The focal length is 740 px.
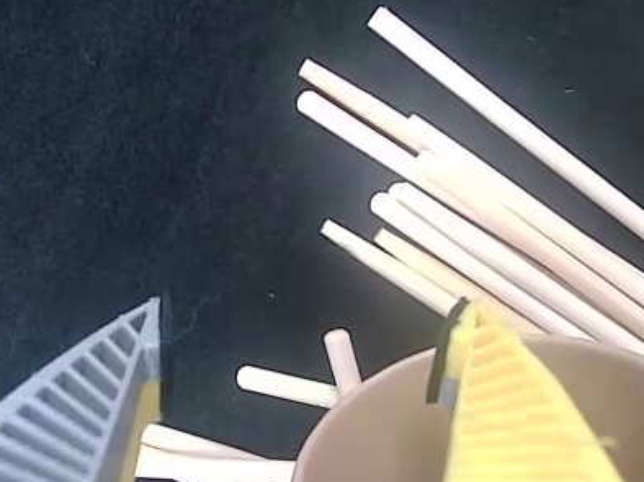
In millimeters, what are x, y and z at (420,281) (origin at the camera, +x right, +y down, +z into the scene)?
(24, 10, 184)

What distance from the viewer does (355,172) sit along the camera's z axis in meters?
0.18

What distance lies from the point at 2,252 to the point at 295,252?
0.228 ft

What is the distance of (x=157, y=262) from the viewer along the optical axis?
175 millimetres

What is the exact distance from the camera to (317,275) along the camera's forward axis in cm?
18.1

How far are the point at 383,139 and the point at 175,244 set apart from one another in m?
0.06

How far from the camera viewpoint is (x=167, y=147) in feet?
0.57

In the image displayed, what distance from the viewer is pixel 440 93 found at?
0.18 m

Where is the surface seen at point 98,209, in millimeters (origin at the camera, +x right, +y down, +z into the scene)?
(-53, -7, 173)

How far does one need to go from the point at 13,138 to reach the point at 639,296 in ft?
0.52

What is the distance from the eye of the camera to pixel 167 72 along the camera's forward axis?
0.574ft

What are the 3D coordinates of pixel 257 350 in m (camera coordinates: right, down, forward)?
(-0.016, 0.026, 0.179)

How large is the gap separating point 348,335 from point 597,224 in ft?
0.22

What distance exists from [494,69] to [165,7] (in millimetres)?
82

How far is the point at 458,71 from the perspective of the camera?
7.18 inches

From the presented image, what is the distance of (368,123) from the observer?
0.597ft

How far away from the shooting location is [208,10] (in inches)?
6.93

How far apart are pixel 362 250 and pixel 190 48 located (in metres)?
0.06
